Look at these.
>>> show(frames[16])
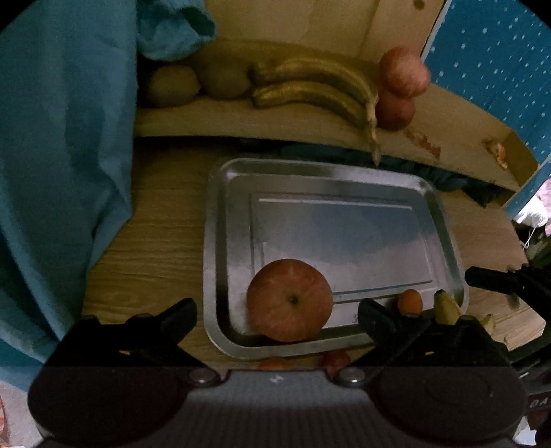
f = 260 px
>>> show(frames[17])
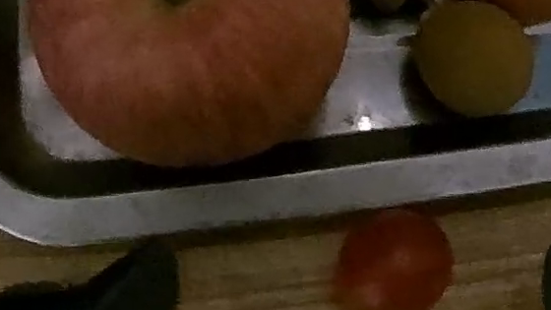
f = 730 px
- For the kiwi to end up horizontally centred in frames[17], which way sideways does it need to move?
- left
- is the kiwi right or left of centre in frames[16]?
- left
